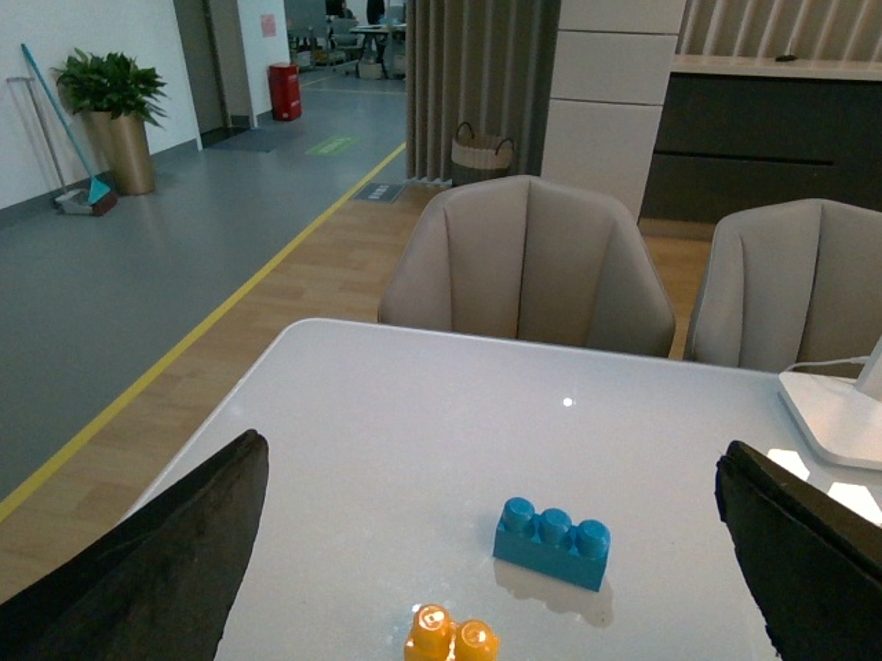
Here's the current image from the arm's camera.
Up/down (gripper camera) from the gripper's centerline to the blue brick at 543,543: down
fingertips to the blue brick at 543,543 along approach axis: 0.231 meters
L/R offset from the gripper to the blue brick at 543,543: right by 0.078 meters
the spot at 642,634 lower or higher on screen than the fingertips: lower
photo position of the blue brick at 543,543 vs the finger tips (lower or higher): lower
